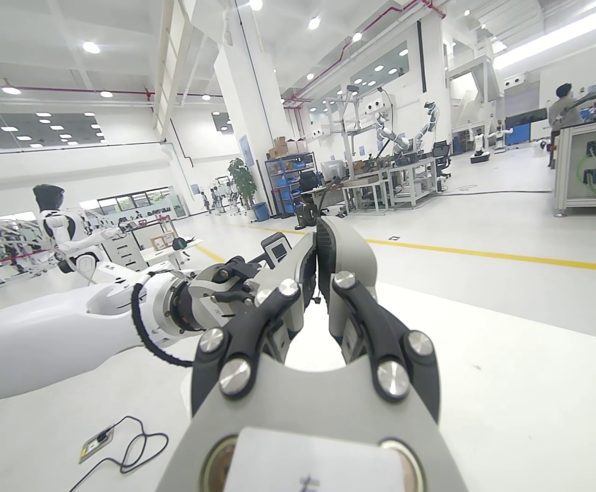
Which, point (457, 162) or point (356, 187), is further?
point (457, 162)

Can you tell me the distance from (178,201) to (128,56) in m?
3.753

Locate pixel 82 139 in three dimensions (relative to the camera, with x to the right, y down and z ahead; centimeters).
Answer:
(-672.3, -260.7, 595.9)

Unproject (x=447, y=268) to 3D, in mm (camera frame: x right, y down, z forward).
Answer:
(1209, 353, 1897)

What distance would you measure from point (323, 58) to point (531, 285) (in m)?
7.245

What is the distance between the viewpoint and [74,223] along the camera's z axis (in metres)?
2.006

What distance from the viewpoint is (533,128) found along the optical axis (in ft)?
17.441

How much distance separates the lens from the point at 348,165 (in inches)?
177.93

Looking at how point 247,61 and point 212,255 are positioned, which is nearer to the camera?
point 212,255

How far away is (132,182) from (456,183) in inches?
355.83

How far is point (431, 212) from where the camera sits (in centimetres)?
337.8

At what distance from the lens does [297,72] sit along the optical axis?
20.516 feet

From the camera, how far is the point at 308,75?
6.648 meters

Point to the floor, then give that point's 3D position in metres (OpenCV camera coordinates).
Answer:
(125, 438), at (-0.976, 1.065, 1.050)

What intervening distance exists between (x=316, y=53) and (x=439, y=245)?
6244 mm

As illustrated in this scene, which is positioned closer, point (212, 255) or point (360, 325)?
point (360, 325)

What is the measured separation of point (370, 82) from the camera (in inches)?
253.11

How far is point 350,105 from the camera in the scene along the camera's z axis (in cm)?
466.3
